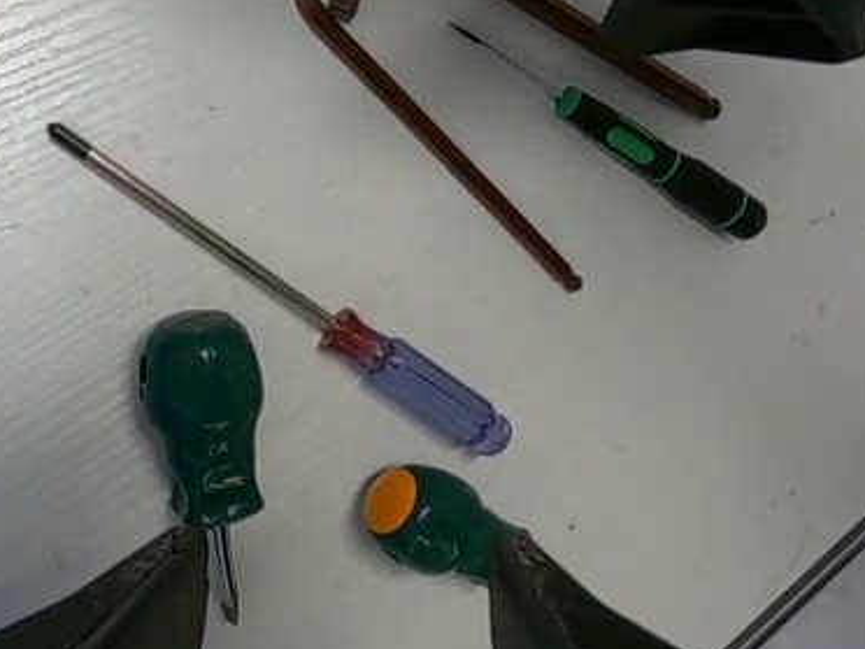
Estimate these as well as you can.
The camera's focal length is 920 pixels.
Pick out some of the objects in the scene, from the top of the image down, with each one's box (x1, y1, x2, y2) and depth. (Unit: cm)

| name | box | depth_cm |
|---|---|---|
| green precision screwdriver | [449, 21, 767, 240] | 34.1 |
| purple handle screwdriver | [49, 123, 512, 456] | 29.5 |
| green precision screwdriver | [137, 309, 265, 623] | 24.7 |
| green precision screwdriver | [363, 465, 514, 584] | 28.9 |

